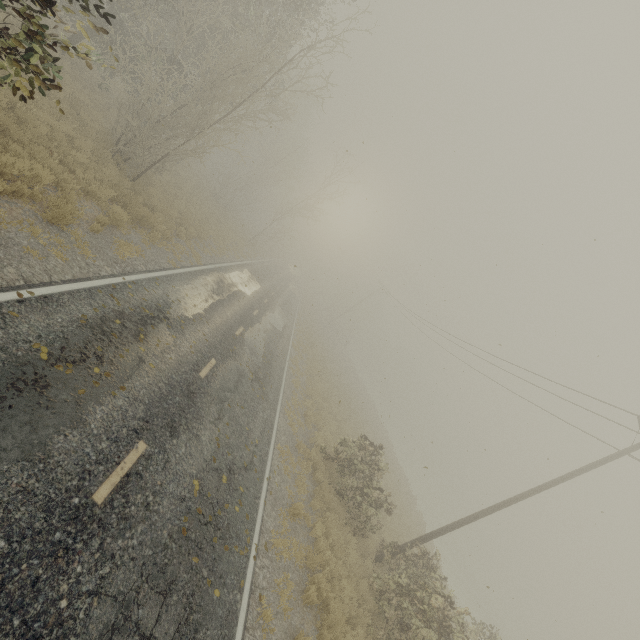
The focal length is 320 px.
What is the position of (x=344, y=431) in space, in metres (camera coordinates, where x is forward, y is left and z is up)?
(22.16, -1.70, -7.72)

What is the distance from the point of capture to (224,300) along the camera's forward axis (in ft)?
53.1

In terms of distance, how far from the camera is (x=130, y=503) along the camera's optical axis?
17.5ft

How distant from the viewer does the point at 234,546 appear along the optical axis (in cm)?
687

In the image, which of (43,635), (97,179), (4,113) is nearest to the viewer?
(43,635)

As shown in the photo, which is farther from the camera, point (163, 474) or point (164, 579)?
point (163, 474)

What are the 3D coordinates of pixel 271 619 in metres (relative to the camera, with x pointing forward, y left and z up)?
(6.82, 1.03, -6.38)

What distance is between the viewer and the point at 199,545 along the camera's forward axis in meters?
6.08

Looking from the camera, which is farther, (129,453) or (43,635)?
(129,453)

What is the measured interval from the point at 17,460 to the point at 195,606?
3639mm

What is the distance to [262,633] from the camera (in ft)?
21.1

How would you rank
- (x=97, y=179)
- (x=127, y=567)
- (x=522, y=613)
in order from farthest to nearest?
(x=522, y=613) → (x=97, y=179) → (x=127, y=567)

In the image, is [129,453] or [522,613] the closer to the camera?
[129,453]

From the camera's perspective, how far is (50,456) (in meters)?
4.69

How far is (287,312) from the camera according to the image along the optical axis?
3106 centimetres

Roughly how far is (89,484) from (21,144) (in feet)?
33.4

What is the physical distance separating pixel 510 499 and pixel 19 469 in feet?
50.7

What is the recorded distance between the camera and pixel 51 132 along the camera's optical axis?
10797mm

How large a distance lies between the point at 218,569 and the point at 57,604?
119 inches

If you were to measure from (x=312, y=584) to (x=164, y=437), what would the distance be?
5.93m

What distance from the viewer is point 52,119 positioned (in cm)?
1130

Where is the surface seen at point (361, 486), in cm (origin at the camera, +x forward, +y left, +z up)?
(1408, -183, -733)
